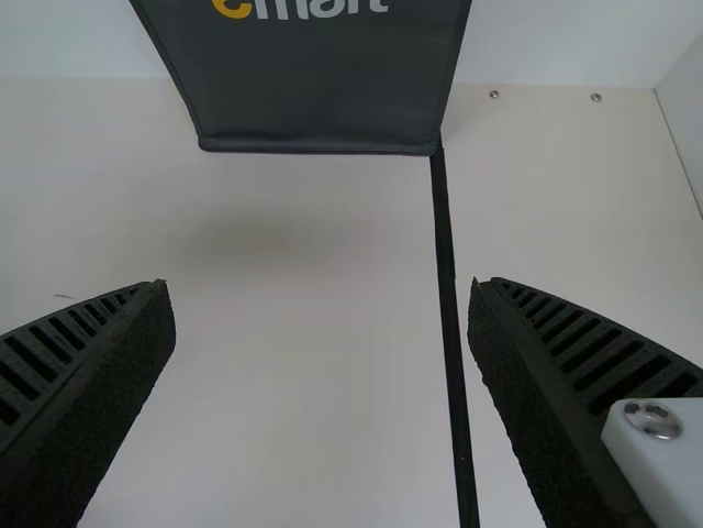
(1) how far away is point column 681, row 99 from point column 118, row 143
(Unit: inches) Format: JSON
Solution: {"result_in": 28.3}
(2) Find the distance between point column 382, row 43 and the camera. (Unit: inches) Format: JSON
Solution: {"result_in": 15.9}
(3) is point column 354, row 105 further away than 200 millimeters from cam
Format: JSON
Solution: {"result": true}
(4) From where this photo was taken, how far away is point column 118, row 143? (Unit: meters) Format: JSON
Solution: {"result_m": 0.545}
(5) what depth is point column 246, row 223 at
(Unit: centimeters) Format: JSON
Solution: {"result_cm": 49.8}
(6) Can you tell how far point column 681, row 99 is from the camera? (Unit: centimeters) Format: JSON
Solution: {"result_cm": 54.4}
